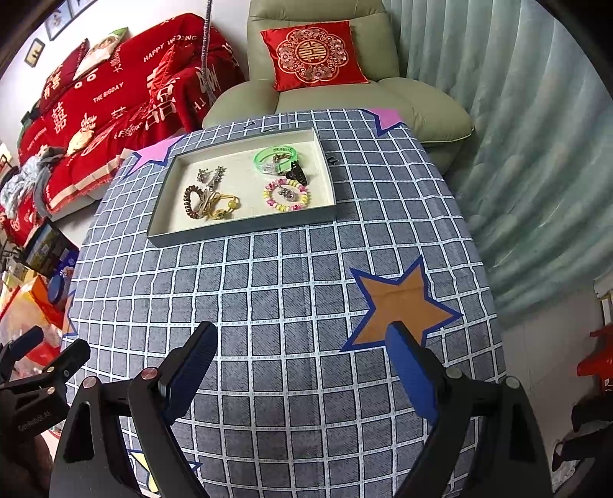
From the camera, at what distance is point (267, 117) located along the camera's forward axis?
0.49m

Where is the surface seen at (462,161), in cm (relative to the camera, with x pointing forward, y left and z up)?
(71.2, -64.2, 39.7)

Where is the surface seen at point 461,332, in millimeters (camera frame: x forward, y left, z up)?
(240, -205, -90)

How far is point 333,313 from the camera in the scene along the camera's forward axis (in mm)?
270

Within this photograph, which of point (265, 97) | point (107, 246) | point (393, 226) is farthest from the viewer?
point (265, 97)

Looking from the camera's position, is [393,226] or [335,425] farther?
[393,226]

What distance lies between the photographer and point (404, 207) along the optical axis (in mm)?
335

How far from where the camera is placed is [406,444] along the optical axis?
0.616ft

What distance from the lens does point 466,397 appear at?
5.7cm

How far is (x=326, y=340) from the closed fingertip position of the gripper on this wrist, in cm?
13.9

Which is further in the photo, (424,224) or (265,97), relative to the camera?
(265,97)

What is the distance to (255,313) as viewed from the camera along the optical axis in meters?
0.28

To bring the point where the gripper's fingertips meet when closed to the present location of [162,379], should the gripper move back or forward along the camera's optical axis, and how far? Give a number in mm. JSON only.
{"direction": "back", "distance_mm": 60}

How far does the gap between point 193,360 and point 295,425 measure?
0.623 ft

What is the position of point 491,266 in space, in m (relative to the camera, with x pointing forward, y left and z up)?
(0.680, -0.728, -0.018)

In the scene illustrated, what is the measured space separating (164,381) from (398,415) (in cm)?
24.7

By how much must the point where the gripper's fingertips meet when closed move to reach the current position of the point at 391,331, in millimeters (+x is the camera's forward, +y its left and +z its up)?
(-22, -44, 2)

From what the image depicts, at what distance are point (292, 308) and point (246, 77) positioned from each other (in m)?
1.58

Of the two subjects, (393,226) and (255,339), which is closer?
(255,339)

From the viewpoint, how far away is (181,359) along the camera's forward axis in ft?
0.27

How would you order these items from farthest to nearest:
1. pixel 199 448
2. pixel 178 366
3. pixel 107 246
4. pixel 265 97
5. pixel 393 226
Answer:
pixel 265 97 → pixel 107 246 → pixel 393 226 → pixel 199 448 → pixel 178 366

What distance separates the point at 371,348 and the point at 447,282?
0.456 feet

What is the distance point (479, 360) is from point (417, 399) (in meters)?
0.25

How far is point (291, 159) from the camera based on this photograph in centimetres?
36.3

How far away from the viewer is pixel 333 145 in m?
0.41

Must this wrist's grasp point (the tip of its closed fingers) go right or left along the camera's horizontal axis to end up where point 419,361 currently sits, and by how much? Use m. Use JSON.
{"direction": "right", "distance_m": 0.046}

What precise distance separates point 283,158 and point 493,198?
73.2 centimetres
